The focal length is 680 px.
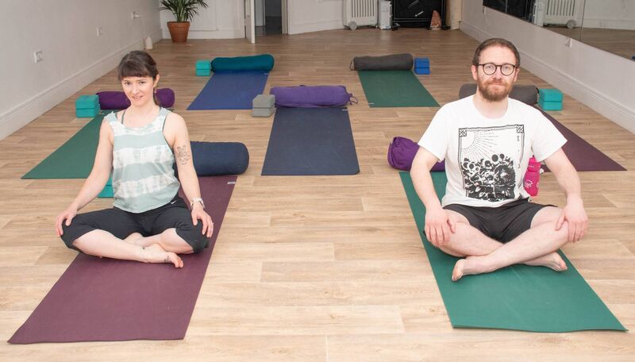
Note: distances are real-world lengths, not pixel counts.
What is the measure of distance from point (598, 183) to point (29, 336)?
2.66 metres

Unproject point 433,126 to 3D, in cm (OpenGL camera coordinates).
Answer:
(42, 20, -245)

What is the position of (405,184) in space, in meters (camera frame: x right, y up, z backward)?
(0.44, -0.02, -3.36)

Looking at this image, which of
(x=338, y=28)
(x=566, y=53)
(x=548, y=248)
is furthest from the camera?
(x=338, y=28)

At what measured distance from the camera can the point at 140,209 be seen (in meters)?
2.58

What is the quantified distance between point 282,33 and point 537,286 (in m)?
7.29

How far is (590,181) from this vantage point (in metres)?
3.39

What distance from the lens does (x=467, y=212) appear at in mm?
2467

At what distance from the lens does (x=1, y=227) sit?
2906mm

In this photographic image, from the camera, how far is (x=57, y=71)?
17.2ft

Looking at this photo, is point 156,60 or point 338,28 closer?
point 156,60

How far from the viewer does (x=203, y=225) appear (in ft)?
8.05

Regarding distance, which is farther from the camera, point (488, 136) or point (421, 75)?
point (421, 75)

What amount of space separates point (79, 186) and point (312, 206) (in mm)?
1203

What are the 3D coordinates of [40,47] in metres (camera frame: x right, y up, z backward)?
(-2.01, 0.97, -4.92)

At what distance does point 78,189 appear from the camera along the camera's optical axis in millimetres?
3359

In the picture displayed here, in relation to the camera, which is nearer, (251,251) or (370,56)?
(251,251)

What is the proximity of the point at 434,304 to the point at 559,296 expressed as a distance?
1.38 ft

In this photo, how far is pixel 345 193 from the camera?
3270 millimetres

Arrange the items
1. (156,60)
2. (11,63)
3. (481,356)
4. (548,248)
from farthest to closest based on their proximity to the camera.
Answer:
(156,60) → (11,63) → (548,248) → (481,356)

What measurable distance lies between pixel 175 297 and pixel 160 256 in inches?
9.3

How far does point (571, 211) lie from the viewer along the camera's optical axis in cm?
228

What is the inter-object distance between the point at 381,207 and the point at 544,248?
2.94ft
